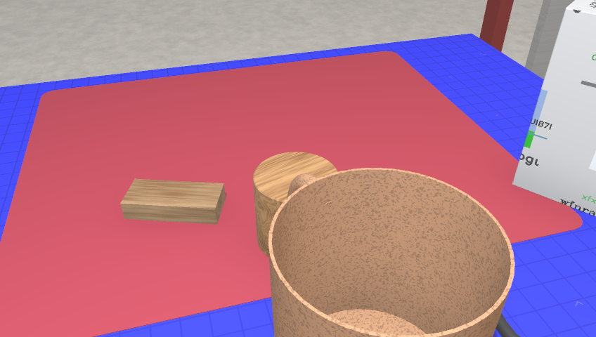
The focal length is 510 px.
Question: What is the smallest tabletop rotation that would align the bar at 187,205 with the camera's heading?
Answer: 85°

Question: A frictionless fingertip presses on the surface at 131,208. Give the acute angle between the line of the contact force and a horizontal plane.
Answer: 0°

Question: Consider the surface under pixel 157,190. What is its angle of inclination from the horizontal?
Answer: 0°

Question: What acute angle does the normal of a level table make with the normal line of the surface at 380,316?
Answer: 0°

